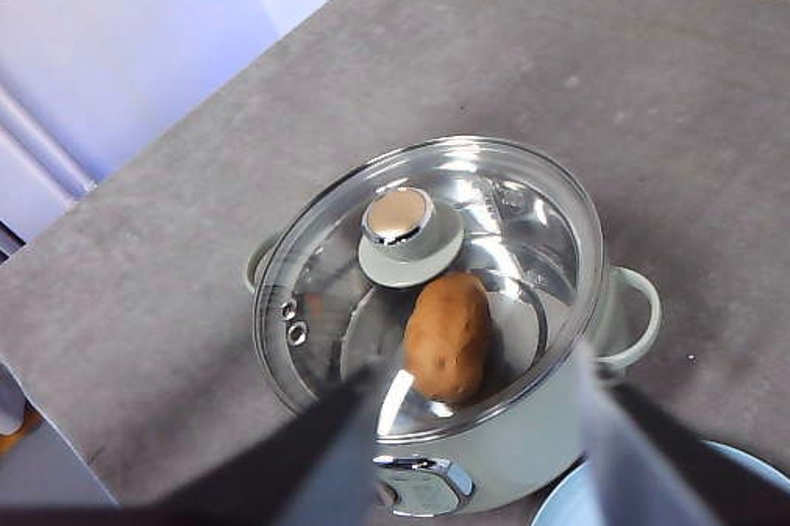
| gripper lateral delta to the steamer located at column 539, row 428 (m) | 0.03 to the right |
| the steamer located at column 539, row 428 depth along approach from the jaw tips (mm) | 237 |
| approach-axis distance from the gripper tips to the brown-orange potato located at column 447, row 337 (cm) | 29 |
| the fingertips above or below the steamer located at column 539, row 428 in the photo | above |
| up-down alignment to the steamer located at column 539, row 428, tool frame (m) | 0.19 down |
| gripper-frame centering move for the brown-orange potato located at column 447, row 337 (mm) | 25 to the left and 156 down |
